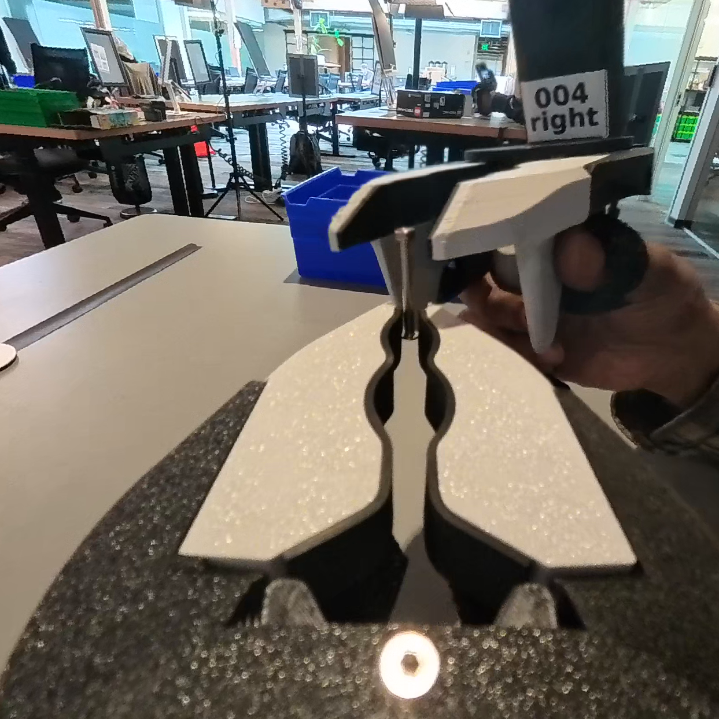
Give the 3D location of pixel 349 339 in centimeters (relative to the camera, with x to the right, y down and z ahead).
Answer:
(-0.1, -0.5, 11.0)

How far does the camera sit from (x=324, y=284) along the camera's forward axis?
0.581m

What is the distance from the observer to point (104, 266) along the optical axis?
24.56 inches

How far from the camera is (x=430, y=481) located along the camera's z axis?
0.075m

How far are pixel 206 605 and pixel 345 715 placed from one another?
23 millimetres

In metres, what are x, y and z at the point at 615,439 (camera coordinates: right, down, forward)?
(0.047, 0.014, 0.079)

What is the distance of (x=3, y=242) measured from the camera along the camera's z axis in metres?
3.038

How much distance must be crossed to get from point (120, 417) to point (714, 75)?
14.765ft

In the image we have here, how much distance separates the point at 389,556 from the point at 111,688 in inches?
8.41

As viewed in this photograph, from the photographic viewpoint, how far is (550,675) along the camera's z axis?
48mm

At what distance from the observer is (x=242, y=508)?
7.3 centimetres

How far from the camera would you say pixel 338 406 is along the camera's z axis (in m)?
0.091

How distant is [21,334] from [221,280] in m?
0.200

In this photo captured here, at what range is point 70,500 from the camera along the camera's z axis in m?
0.295

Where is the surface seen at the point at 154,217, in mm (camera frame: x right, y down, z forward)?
(-336, -243, 829)

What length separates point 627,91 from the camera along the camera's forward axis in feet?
4.668
